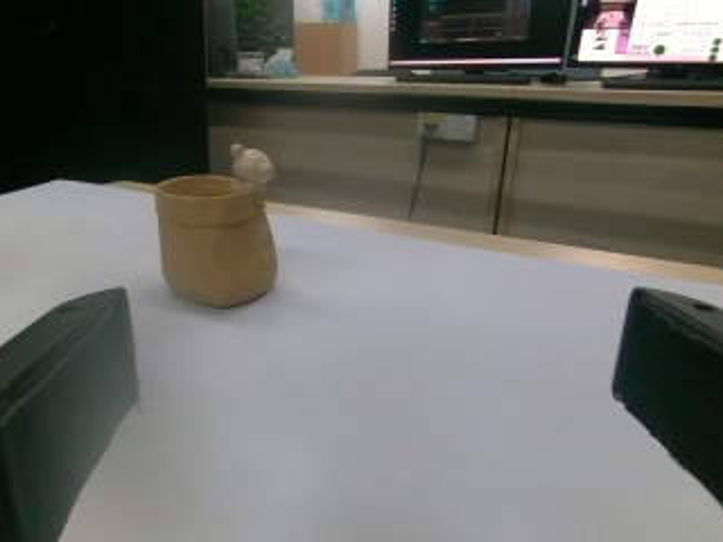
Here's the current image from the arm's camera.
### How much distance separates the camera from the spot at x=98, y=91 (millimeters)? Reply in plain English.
By my estimate, the spot at x=98, y=91 is 1115 millimetres from the camera.

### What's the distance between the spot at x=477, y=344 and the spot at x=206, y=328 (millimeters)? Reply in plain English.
The distance from the spot at x=477, y=344 to the spot at x=206, y=328 is 170 millimetres.

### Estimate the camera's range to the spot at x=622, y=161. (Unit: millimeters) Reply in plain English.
Relative to the camera, the spot at x=622, y=161 sits at a depth of 1364 millimetres.

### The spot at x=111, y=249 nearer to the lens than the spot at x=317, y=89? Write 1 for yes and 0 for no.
1

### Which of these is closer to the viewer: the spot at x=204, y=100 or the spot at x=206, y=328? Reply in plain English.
The nearer to the camera, of the spot at x=204, y=100 and the spot at x=206, y=328, is the spot at x=206, y=328.

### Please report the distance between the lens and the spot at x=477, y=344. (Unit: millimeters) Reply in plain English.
The spot at x=477, y=344 is at a depth of 303 millimetres.

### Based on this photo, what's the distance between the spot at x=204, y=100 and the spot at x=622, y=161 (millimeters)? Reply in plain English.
The direct distance between the spot at x=204, y=100 and the spot at x=622, y=161 works out to 1179 millimetres.

